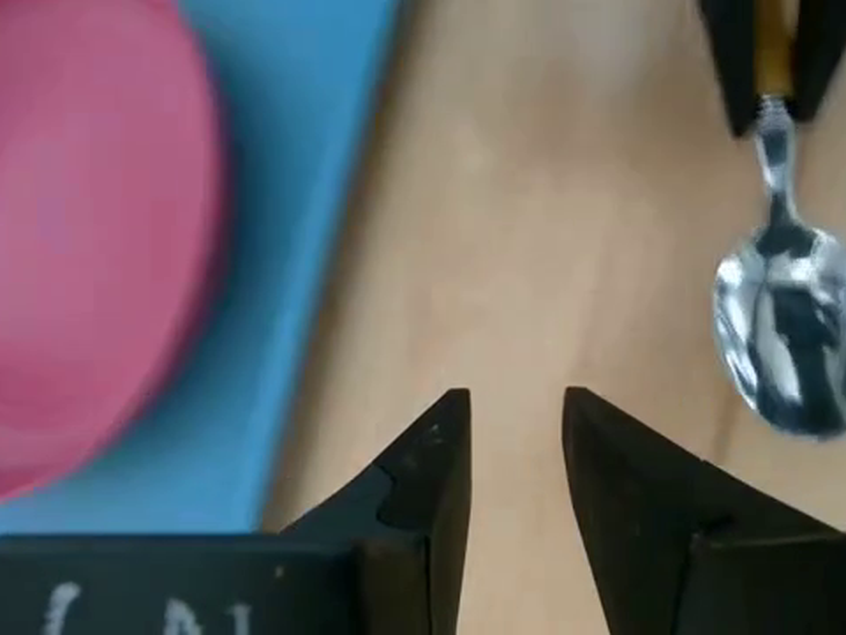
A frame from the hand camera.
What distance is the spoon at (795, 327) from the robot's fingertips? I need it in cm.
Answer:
8.1 cm.
